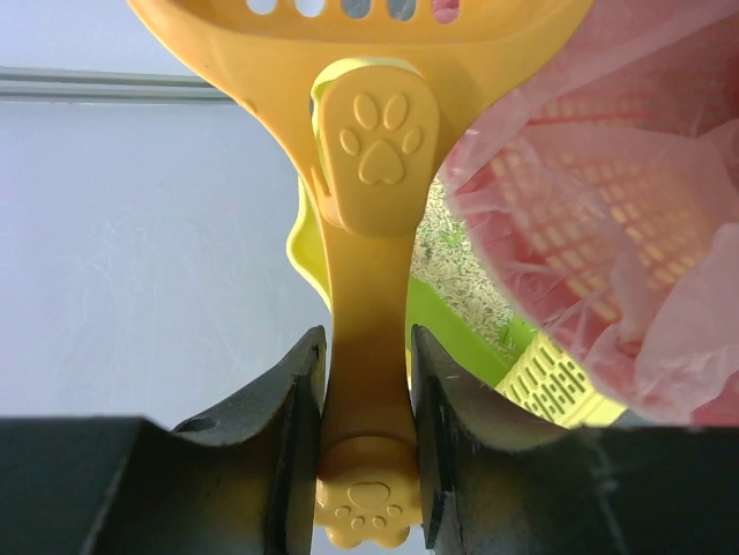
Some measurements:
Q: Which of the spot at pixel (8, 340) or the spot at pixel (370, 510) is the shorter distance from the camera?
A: The spot at pixel (370, 510).
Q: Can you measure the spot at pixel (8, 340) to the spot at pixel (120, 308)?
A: About 4.5 inches.
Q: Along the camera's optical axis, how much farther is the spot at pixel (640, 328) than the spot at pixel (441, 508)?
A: About 1.9 inches.
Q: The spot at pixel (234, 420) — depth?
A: About 3.0 inches.
